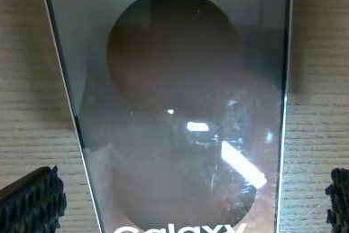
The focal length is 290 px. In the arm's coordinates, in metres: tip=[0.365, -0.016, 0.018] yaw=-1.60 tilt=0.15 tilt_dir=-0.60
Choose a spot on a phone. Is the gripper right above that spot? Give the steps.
Phone: at (180, 54)
Where the gripper would land: (194, 143)
Gap right in the image: about -0.005 m
Gap up in the image: about 0.038 m
Image right, in the arm's axes = (cos(yaw), sin(yaw)) = (cos(-1.60), sin(-1.60)) = (-0.029, -1.000)
Image up, in the arm's axes = (-sin(yaw), cos(yaw)) = (1.000, -0.029)
Move = gap right * image right + gap up * image up = -0.005 * (-0.029, -1.000) + 0.038 * (1.000, -0.029) = (0.038, 0.004) m
Goal = tip + move = (0.365, -0.016) + (0.038, 0.004) = (0.403, -0.012) m
Distance to move = sqrt(0.038^2 + 0.004^2) = 0.038 m
Lined up (within 0.02 m)? 0.038 >= 0.02, so no
